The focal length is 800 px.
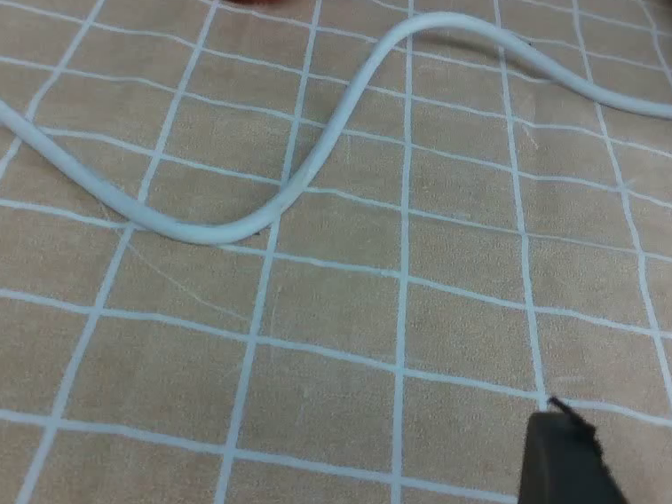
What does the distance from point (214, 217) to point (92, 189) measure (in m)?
0.04

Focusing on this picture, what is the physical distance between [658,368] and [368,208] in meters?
0.12

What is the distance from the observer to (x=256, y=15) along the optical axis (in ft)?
1.20

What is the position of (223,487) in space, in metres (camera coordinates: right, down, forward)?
(-0.029, 0.060, 0.204)

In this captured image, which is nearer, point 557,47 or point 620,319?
point 620,319

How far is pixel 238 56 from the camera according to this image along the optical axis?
0.34 m

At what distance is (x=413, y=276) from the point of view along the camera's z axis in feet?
0.91

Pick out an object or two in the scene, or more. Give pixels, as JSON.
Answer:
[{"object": "white cord", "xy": [266, 212]}]

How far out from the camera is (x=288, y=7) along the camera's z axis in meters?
0.38

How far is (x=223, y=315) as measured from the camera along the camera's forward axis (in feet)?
0.79

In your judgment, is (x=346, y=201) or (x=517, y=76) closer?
(x=346, y=201)

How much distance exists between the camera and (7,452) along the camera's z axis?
0.20 metres

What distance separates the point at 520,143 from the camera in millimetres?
355

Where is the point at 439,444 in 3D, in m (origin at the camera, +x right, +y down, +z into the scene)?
(0.030, 0.056, 0.231)

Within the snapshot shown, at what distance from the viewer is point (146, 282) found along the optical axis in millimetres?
243

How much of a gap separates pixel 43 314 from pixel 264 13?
0.647 ft

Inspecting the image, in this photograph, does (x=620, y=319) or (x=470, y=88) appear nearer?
(x=620, y=319)

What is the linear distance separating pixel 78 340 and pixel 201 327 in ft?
0.11
